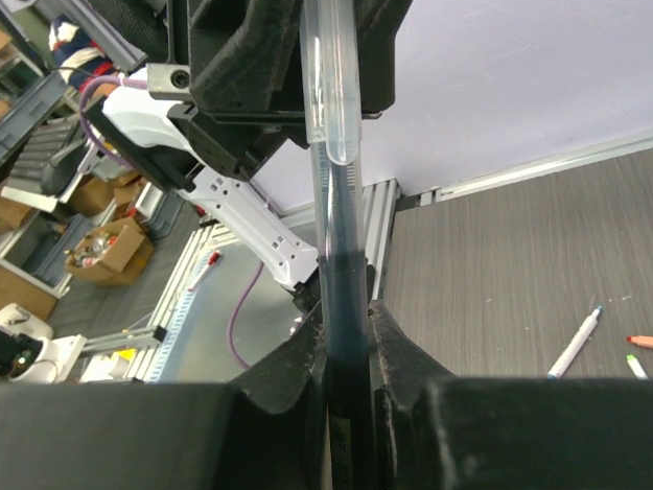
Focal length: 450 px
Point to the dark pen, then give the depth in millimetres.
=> (342, 255), 89 mm
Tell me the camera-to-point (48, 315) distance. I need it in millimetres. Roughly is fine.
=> 3464 mm
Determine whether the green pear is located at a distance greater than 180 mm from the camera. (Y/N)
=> not in frame
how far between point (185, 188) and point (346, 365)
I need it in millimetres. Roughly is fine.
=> 471 mm
